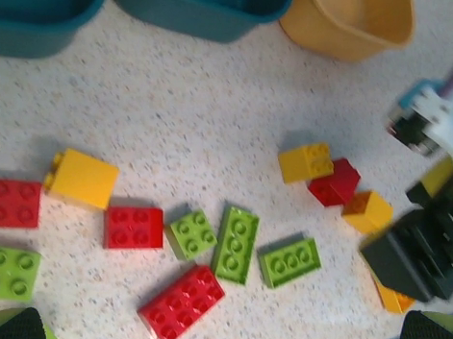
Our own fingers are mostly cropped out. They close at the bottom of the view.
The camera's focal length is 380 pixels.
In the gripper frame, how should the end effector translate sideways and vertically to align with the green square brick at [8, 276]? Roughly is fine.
left: 13 centimeters, then down: 8 centimeters

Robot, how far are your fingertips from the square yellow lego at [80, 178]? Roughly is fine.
around 19 centimeters

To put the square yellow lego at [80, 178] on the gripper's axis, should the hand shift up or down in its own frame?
down

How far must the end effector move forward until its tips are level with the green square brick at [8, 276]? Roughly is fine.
around 11 centimeters

